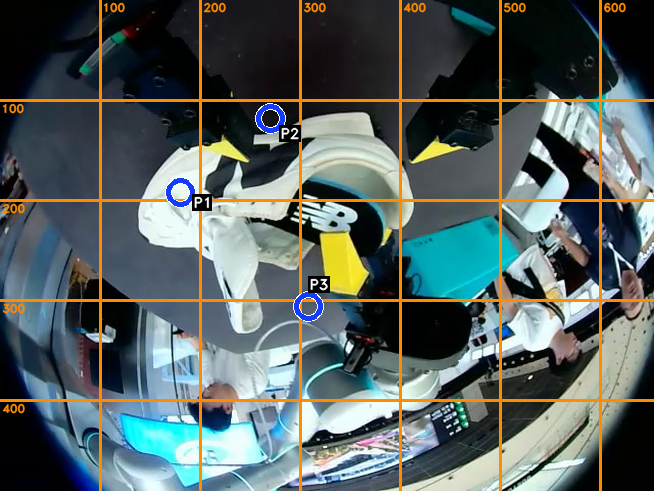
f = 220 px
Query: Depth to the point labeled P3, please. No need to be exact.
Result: Estimated at 57 centimeters.
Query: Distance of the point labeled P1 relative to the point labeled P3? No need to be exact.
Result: Close to 47 centimeters.
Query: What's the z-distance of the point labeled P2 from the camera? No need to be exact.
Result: I'd say 18 centimeters.
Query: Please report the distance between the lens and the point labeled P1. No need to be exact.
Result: I'd estimate 16 centimeters.
